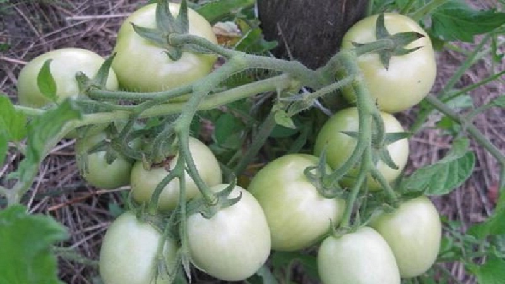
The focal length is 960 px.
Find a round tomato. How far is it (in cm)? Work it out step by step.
Location: (60, 74)
Endpoints: (17, 87), (103, 62)
Apparent size = sqrt((103 - 17)^2 + (87 - 62)^2) = 90 px
Real size: about 5.5 cm
Depth = focal length * real size / apparent size = 960 * 5.5 / 90 = 58.7 cm
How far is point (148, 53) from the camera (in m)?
0.596
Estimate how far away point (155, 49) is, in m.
0.595
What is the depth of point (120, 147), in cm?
58.8
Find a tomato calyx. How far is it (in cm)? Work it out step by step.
Location: (392, 41)
Endpoints: (352, 42), (423, 47)
Apparent size = sqrt((423 - 352)^2 + (47 - 42)^2) = 71 px
Real size: about 4.5 cm
Depth = focal length * real size / apparent size = 960 * 4.5 / 71 = 60.8 cm
